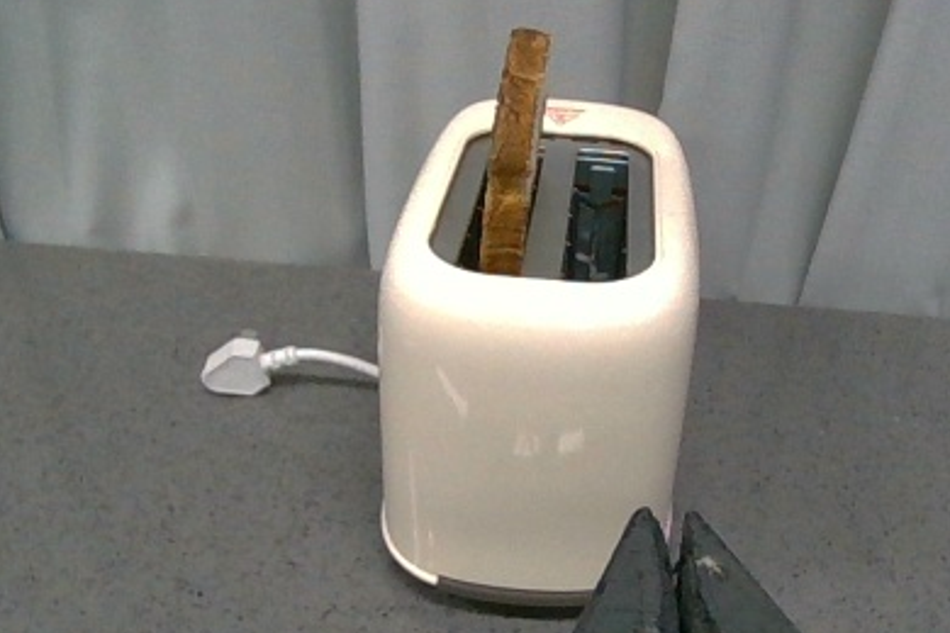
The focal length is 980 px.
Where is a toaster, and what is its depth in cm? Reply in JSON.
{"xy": [534, 385], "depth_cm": 36.1}
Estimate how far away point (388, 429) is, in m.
0.403
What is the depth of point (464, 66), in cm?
60.7
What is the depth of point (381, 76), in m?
0.613
